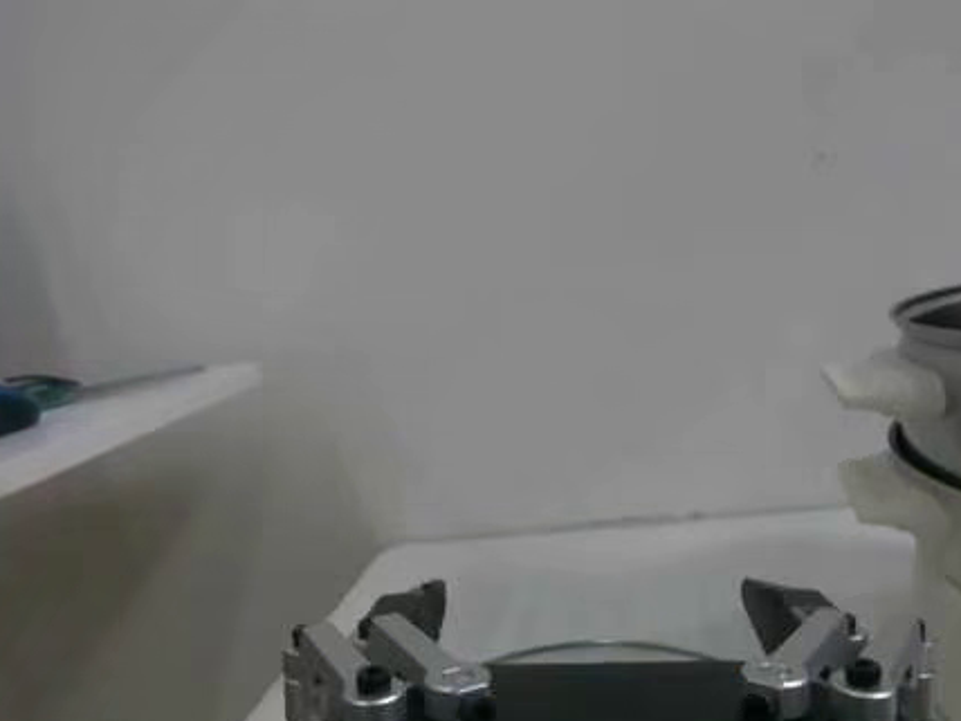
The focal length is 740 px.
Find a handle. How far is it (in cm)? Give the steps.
Pixel: (881, 382)
Edge pixels: (829, 384), (941, 384)
Span in pixels = 941 - 829 = 112 px
Actual span ≈ 5.2 cm
Distance from the camera = focal length · actual span / span in pixels = 740 · 5.2 / 112 = 34.4 cm
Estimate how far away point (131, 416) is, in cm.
48.5
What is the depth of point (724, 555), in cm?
64.0
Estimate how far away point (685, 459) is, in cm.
71.8
